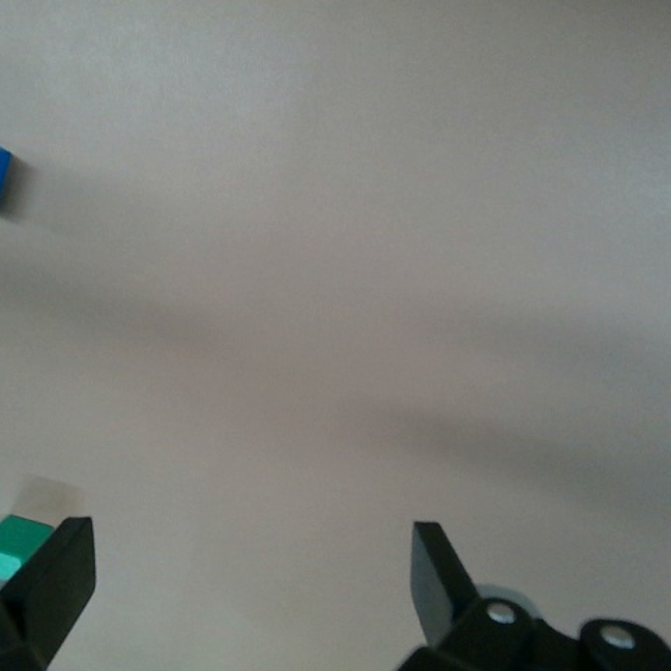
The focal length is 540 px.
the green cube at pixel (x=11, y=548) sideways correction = 9.7 inches to the left.
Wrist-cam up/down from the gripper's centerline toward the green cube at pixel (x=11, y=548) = Down.
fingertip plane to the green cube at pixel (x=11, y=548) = 12.4 inches.
